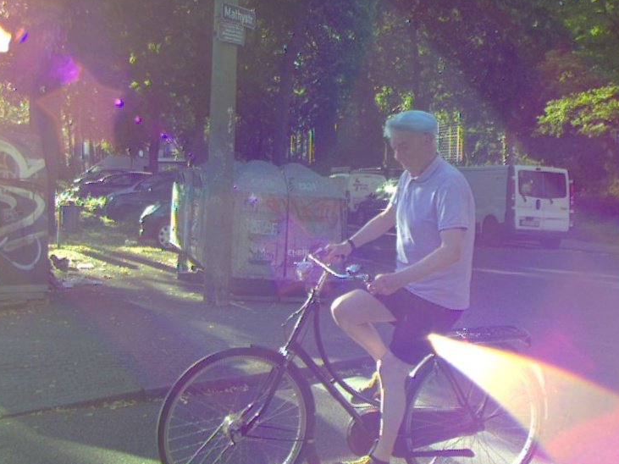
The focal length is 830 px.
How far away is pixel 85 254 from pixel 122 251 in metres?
1.08

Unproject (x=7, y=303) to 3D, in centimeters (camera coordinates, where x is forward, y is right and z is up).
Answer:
(845, -316, -72)

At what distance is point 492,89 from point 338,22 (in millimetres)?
6647

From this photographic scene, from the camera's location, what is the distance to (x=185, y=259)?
12850mm

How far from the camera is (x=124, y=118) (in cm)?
4966

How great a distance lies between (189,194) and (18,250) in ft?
10.7

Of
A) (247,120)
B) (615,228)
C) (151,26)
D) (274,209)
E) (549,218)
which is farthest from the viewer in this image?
(247,120)

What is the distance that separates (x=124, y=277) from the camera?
36.4 ft

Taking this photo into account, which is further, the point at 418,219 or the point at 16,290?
the point at 16,290

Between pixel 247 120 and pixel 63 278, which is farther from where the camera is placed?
pixel 247 120

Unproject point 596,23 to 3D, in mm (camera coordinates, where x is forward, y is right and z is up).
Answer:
(48649, 16048, 11423)

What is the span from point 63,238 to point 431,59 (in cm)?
1925

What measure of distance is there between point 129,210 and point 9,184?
10.8 m

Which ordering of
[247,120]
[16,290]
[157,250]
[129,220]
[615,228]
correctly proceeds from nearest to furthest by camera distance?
[16,290] → [157,250] → [129,220] → [615,228] → [247,120]

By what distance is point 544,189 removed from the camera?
68.8 ft

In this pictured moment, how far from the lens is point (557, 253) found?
58.1 ft

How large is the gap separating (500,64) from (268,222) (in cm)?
2097

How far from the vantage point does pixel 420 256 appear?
399 centimetres

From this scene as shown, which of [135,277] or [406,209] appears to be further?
[135,277]

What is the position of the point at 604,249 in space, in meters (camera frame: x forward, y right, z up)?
(19.62, 6.47, -0.32)

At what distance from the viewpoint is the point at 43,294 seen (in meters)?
9.08

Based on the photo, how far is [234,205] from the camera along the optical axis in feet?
31.6

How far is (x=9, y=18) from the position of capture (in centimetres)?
1488
